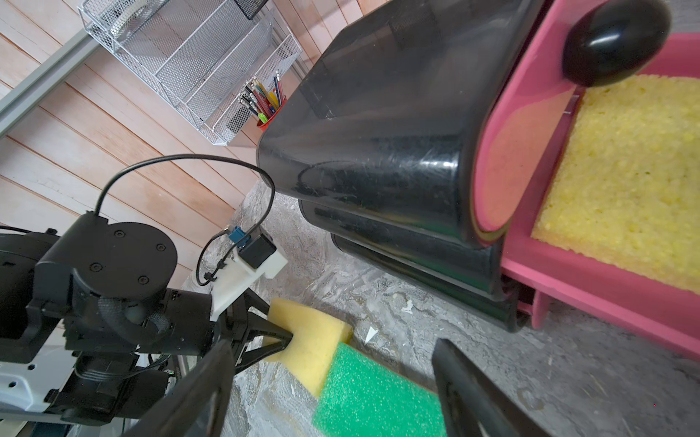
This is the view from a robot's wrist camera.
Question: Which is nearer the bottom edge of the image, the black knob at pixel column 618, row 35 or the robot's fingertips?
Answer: the robot's fingertips

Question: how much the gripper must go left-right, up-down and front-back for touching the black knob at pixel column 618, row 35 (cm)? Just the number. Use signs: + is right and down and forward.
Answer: [+11.0, -10.4, +5.4]

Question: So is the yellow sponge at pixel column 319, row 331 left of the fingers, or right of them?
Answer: left

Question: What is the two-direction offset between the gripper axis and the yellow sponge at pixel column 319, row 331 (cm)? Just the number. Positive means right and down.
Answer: [-2.0, +14.5]

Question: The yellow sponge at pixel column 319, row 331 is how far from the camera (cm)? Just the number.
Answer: 27.6

